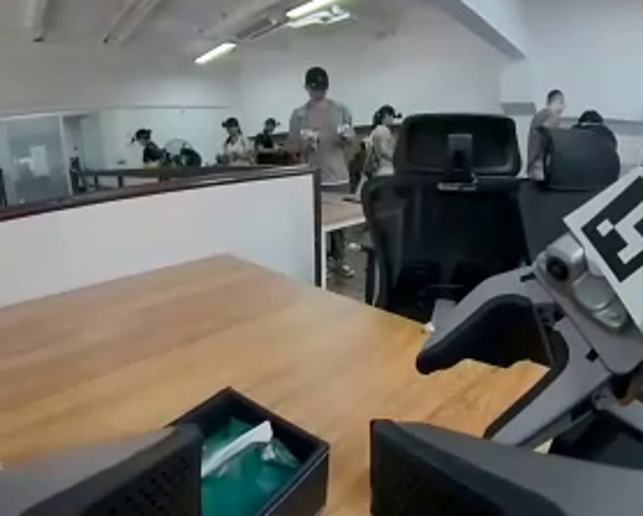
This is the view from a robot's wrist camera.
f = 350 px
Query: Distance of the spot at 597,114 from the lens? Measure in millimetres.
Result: About 2757mm.
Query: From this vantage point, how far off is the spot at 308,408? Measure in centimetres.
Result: About 44.6cm.
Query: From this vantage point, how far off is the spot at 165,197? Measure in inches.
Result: The depth is 38.1in.
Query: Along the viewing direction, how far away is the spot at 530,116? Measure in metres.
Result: 3.499m from the camera.
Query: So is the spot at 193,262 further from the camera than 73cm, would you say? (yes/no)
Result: yes
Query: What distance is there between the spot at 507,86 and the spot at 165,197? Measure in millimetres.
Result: About 4099mm apart.
